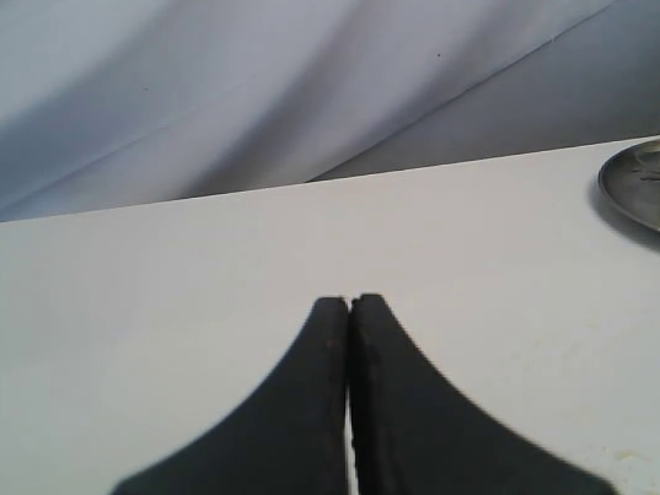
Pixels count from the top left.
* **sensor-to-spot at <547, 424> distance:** 33.6 cm
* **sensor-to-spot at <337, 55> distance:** 82.4 cm
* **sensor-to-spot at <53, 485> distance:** 35.2 cm
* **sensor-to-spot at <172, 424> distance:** 37.7 cm
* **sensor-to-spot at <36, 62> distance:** 74.2 cm
